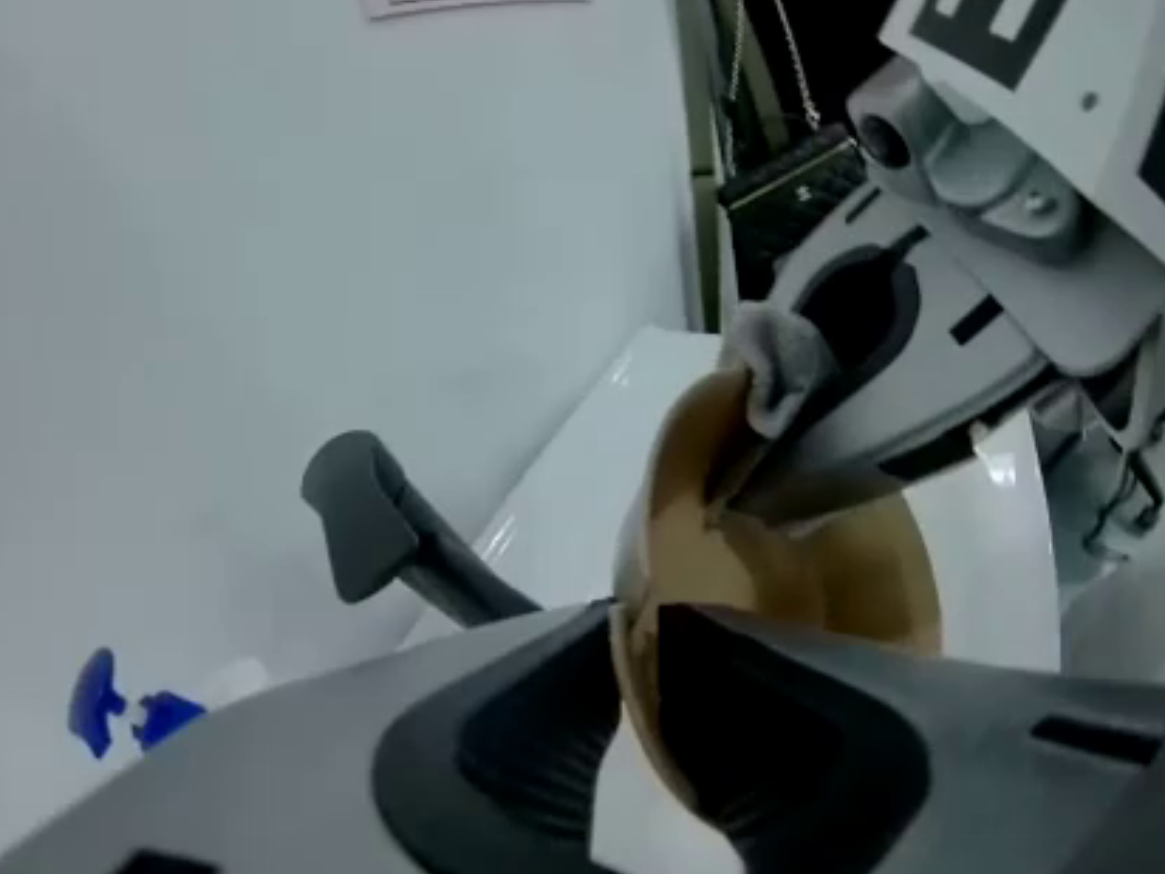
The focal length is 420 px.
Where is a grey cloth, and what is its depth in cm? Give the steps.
Location: (790, 360)
Endpoints: (727, 329), (807, 397)
Size in the image = sqrt((807 - 727)^2 + (397 - 329)^2) = 105 px
Actual size: about 2.8 cm
Depth = focal length * actual size / size in the image = 420 * 2.8 / 105 = 11.2 cm
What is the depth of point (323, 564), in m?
0.241
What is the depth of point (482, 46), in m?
0.272
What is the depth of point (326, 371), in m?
0.236
